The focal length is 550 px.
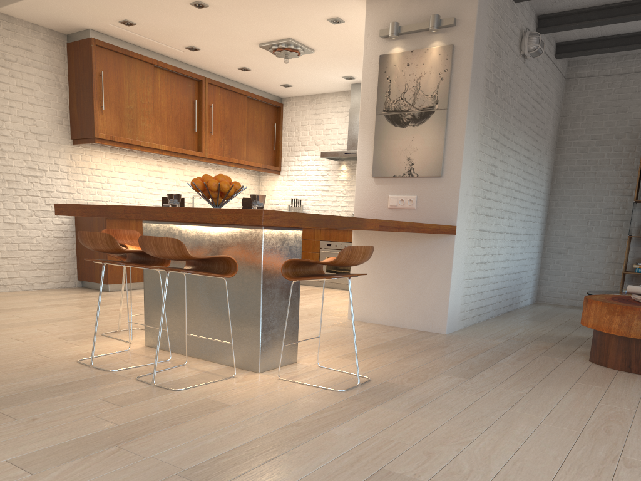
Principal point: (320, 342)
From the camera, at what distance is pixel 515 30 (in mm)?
4998

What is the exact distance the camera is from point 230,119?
7.73m

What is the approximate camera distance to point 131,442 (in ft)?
6.94

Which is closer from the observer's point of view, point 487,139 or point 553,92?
point 487,139

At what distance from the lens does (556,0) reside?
16.8 feet

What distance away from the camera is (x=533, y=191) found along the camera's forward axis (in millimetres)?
6409

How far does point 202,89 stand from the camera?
23.6ft

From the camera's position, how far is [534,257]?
6937 mm

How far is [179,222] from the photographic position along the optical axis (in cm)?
337

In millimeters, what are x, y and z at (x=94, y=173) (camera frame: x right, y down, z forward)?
(-2731, -2032, 6586)

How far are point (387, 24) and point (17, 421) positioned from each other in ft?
13.9

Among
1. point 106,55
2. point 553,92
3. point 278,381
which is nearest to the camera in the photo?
point 278,381

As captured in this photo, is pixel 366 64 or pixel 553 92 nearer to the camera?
pixel 366 64

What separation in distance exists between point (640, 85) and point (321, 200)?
434 centimetres

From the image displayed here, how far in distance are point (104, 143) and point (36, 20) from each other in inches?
51.3

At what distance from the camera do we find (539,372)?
3523 millimetres

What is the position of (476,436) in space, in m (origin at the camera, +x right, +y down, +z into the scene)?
(0.67, 0.41, 2.35)

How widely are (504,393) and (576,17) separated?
4419 mm

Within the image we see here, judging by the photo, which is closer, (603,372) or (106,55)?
(603,372)

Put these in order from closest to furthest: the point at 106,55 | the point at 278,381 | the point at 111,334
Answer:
the point at 278,381
the point at 111,334
the point at 106,55

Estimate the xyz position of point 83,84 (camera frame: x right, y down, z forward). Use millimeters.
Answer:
(-2610, -2834, 6012)

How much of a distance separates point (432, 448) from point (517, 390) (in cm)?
112

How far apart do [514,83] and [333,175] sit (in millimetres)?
3443
